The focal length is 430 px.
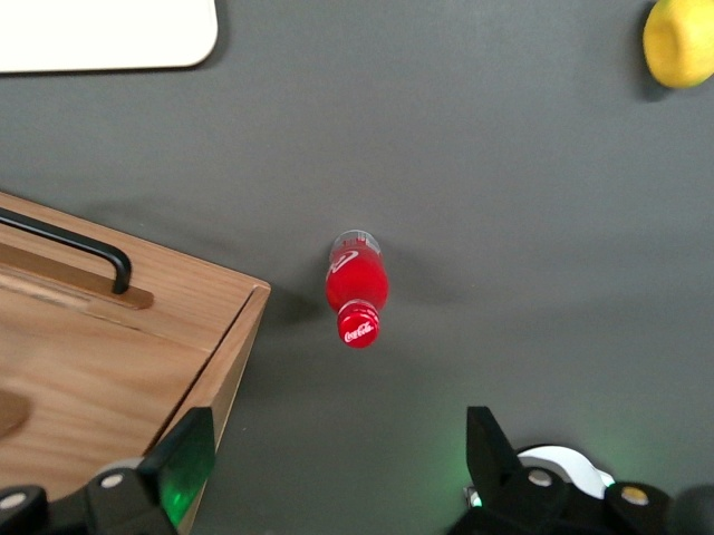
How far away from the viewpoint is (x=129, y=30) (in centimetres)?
37.9

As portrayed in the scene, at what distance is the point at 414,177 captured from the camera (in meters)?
0.438

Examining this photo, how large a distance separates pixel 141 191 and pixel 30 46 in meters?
0.149

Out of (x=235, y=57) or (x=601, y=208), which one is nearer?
(x=235, y=57)

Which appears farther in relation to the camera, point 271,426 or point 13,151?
point 271,426

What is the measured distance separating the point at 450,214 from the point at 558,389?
270mm

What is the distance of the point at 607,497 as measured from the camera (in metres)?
0.090

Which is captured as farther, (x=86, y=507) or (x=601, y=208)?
(x=601, y=208)

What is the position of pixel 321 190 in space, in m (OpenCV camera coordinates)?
(-0.041, -0.079, 0.437)

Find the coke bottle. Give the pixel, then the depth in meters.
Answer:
(357,290), 0.319 meters

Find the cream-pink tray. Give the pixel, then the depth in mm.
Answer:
(106, 35), 380 mm

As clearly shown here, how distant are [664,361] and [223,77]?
23.64 inches

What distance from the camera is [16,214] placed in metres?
0.302

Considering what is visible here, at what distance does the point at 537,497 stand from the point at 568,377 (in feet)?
1.643

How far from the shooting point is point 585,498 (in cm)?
9.6

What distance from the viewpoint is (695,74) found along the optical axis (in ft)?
1.239

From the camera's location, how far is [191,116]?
40.8cm

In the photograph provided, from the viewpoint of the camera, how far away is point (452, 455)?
55.6cm

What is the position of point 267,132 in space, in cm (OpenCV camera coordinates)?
(-9.2, -13.2, 41.6)
